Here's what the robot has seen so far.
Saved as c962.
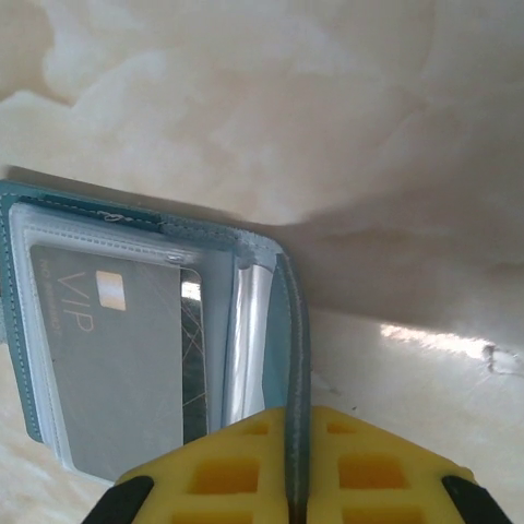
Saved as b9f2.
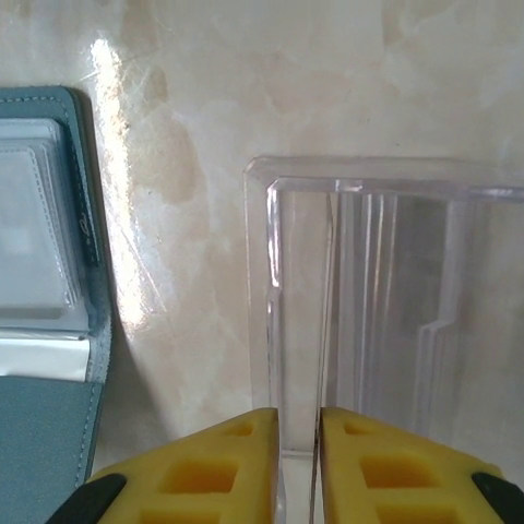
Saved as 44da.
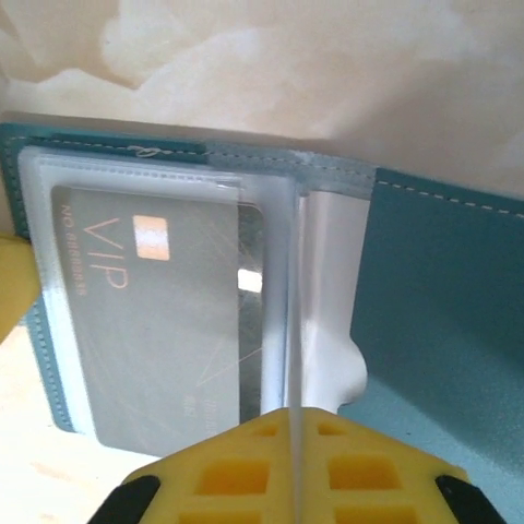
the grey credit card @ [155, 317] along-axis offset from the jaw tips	3 centimetres.
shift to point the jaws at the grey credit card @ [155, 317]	Left by 4 centimetres / up by 1 centimetre.
